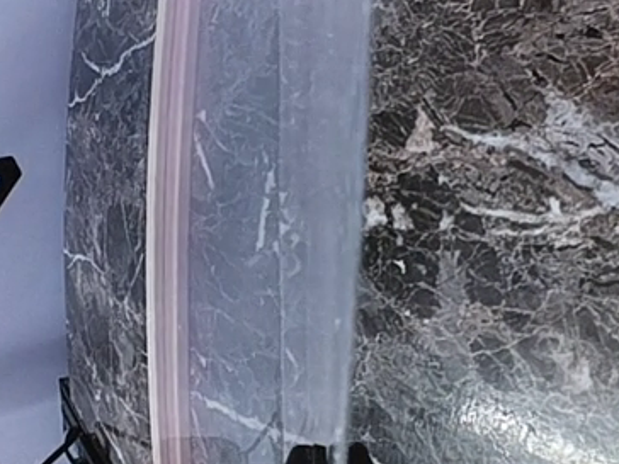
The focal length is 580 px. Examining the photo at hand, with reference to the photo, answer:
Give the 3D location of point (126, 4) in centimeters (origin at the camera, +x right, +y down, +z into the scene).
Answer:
(-14.7, -17.8, 42.2)

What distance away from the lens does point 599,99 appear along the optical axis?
0.437ft

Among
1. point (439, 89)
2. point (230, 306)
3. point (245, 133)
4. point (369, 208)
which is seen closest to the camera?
point (439, 89)

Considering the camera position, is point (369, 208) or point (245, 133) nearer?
point (369, 208)

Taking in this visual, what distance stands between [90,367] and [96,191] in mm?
186

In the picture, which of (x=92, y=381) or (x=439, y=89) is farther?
(x=92, y=381)

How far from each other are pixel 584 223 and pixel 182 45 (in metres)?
0.255

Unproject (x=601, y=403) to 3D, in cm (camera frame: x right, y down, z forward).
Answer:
(7.6, 4.7, 13.7)

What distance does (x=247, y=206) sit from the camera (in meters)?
0.277

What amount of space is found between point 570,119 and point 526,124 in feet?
0.046

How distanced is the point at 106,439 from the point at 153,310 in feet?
0.851

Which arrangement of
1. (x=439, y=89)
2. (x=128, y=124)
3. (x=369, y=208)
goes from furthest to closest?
1. (x=128, y=124)
2. (x=369, y=208)
3. (x=439, y=89)

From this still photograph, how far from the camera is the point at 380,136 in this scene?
0.659 ft

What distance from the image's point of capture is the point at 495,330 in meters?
0.165

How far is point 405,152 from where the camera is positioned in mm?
191

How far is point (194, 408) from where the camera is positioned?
13.60 inches

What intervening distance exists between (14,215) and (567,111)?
63.2cm

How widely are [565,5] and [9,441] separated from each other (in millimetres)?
781

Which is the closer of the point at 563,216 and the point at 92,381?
the point at 563,216

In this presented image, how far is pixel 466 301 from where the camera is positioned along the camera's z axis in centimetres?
17.4

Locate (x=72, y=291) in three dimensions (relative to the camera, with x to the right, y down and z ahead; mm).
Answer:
(-254, 67, 591)

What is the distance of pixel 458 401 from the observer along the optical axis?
0.584ft

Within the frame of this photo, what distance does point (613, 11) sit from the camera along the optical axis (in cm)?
12.6
